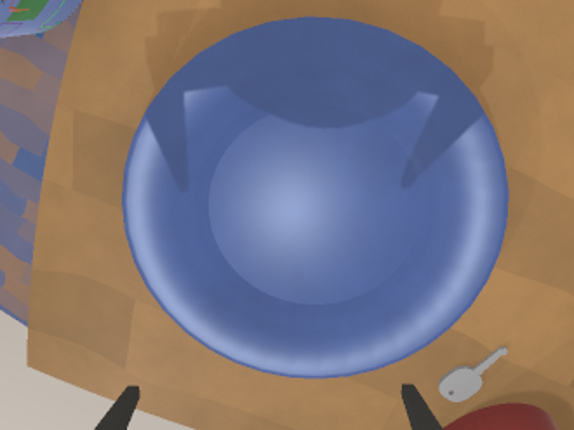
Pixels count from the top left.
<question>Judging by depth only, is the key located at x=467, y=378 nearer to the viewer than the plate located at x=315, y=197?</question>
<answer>No.</answer>
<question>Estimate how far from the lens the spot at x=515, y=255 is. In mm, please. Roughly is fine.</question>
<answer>About 248 mm.</answer>
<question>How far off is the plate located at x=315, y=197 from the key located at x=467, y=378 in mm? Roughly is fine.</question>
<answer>About 155 mm.</answer>
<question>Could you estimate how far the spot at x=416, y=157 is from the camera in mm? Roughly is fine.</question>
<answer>About 227 mm.</answer>
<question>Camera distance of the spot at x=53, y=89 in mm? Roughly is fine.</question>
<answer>About 227 mm.</answer>
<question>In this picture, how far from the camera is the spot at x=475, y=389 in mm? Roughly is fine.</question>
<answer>About 281 mm.</answer>
